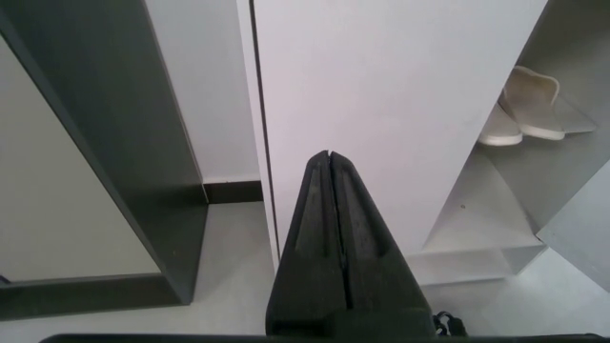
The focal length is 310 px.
The offset in depth of the white slippers located at <522, 105> relative to the spot at pixel <305, 153> is 13.3 cm.
The camera's distance to the spot at pixel <567, 38> comes out to 50.6 cm.
Between the spot at pixel <268, 201> and the spot at pixel <461, 181>, the greater distance from the camera belongs to the spot at pixel <461, 181>.
Of the two, the spot at pixel <140, 53> and the spot at pixel <558, 305>, the farther is the spot at pixel <558, 305>.
As the crow flies, the spot at pixel <140, 53> to the white slippers located at <522, 105> is 57.1 cm.
